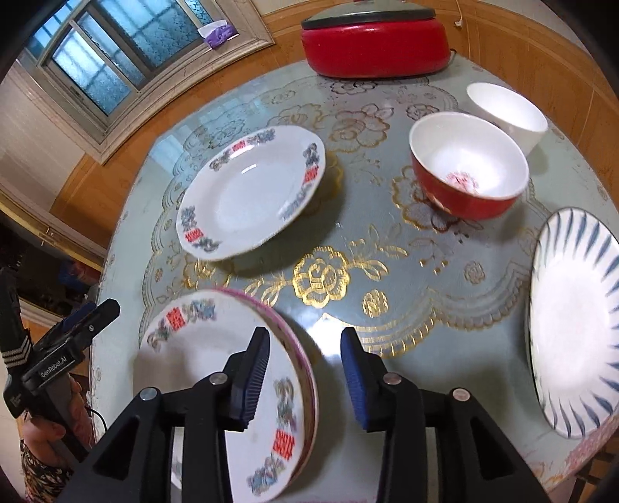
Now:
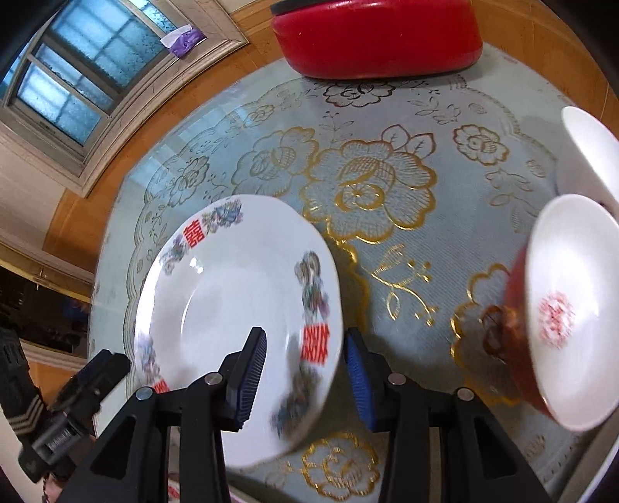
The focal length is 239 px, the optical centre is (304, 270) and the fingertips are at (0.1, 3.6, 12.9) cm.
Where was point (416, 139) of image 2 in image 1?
[382, 110]
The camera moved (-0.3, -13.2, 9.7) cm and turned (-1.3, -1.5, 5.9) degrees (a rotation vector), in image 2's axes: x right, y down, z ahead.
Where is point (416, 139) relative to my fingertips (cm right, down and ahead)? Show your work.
In image 1: (382, 110)
Lens distortion: too large to triangulate
Depth by eye ≈ 16.9 cm
Right of the camera ≈ 9.8 cm
Down from the camera ≈ -11.5 cm
From the fingertips = (right, down, depth) - fingertips = (9.8, -11.5, 16.9) - (0.1, 3.6, 12.9) = (9.7, -15.1, 4.0) cm
Between the fingers? no
